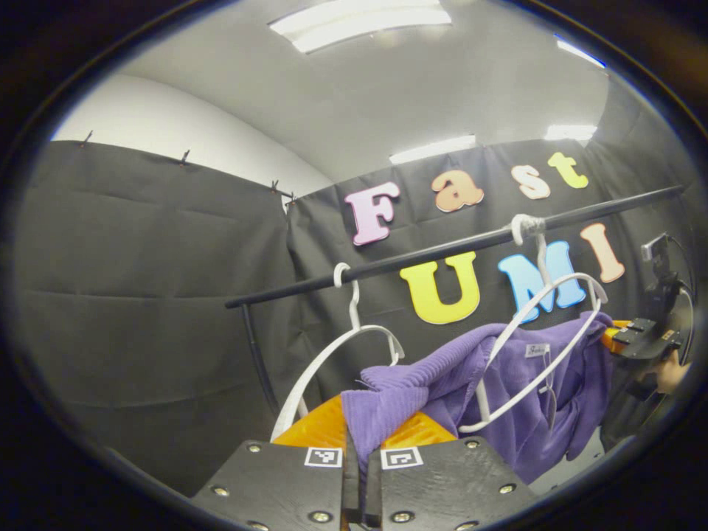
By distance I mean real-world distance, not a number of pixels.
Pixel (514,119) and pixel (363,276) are three thousand sixty-five millimetres apart.
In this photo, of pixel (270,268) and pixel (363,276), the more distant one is pixel (270,268).
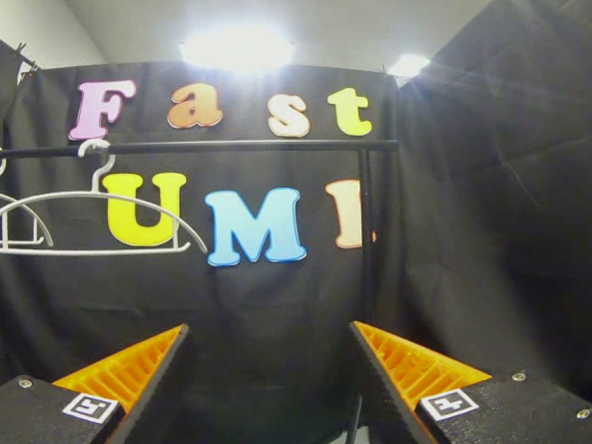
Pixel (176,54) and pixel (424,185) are two thousand seven hundred eighty-six millimetres apart.
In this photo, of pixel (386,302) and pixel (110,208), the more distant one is pixel (386,302).
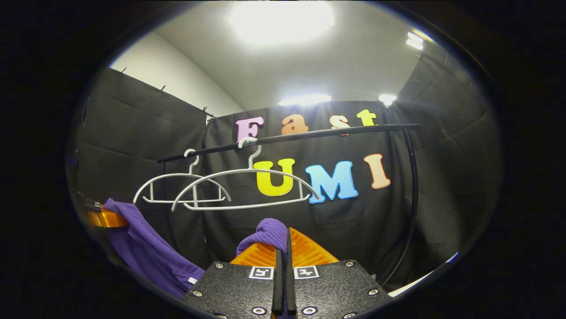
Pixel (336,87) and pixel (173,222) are three thousand two hundred forty-seven millimetres apart.
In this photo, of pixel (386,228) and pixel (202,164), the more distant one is pixel (202,164).
